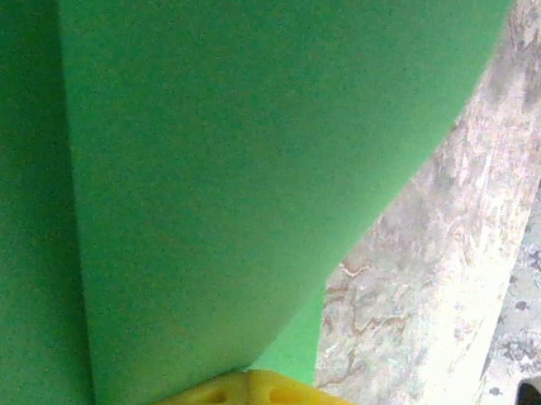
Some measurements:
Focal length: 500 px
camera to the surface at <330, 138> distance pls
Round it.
8 cm

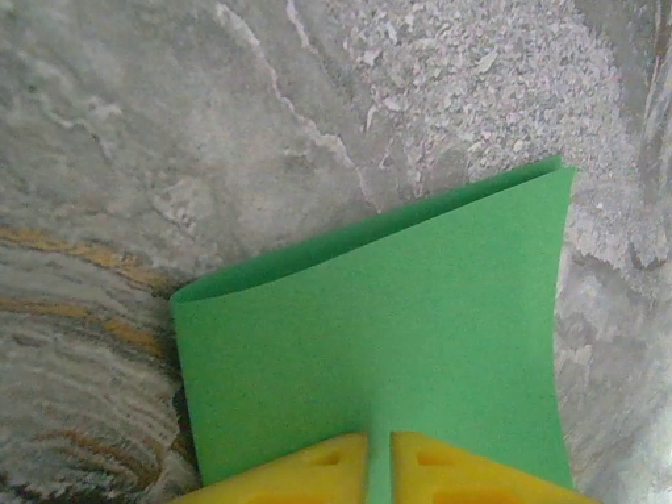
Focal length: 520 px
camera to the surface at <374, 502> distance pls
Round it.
10 cm

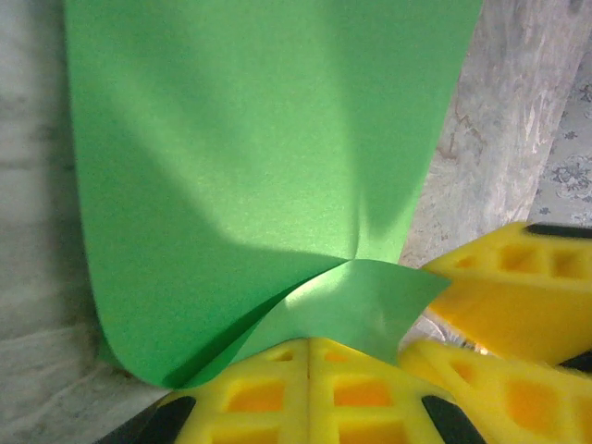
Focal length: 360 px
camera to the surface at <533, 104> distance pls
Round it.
26 cm

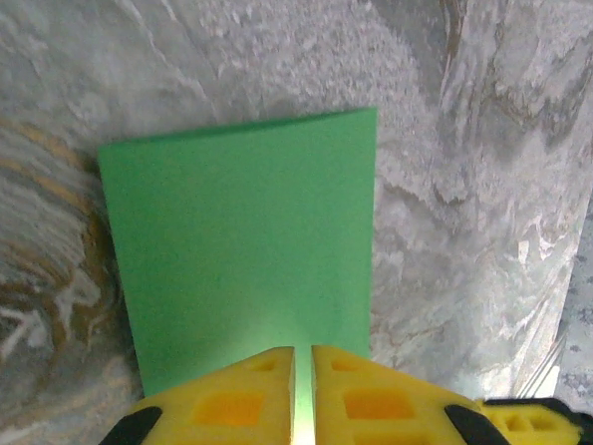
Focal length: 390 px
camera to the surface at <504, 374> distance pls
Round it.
37 cm

